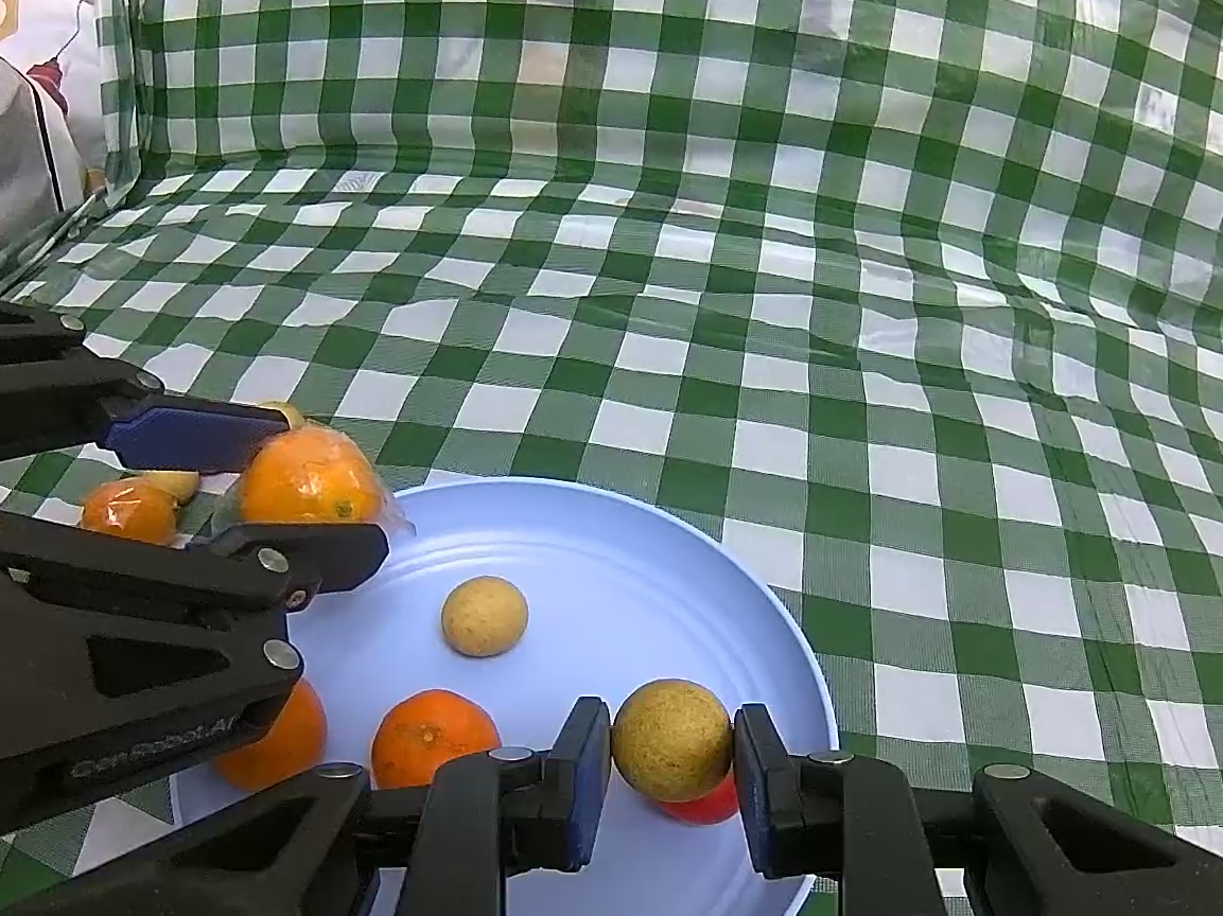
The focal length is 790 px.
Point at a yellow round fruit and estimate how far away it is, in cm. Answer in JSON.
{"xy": [670, 740], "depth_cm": 13.9}
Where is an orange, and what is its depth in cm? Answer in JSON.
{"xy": [294, 744], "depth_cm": 20.6}
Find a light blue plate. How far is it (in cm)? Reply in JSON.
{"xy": [629, 592], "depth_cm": 28.7}
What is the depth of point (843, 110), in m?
0.482
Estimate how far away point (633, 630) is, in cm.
27.7
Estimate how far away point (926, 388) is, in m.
0.403
